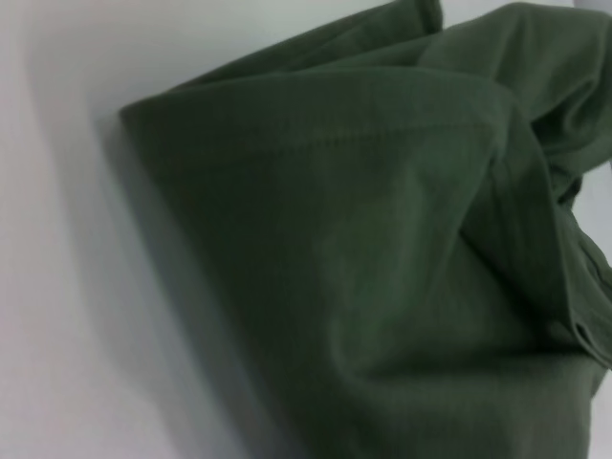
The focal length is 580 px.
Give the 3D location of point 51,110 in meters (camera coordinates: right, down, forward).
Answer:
(-0.055, -0.027, 0.130)

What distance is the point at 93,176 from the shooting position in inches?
5.30

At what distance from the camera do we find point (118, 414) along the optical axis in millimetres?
130

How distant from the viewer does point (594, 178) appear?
20.15 inches

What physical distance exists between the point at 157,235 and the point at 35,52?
0.05m

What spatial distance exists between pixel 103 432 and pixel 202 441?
2.8cm

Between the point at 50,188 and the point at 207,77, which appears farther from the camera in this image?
the point at 207,77

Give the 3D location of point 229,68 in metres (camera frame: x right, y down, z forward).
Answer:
(-0.021, -0.049, 0.174)

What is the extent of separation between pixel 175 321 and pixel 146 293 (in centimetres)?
1.1

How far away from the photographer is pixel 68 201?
0.13m

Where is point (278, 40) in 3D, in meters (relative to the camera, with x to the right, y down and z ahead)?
(-0.007, -0.065, 0.198)

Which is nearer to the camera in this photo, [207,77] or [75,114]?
[75,114]

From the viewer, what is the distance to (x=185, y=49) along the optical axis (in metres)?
0.16

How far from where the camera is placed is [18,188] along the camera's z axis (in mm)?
121

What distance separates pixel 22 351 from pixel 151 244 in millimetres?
39

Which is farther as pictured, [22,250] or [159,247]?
[159,247]

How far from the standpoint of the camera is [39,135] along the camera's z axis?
12.7 centimetres

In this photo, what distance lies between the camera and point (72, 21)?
13.7cm

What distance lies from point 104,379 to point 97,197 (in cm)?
4.1

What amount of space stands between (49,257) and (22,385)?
2.6 cm

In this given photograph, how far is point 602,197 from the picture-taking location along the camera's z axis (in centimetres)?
52.5
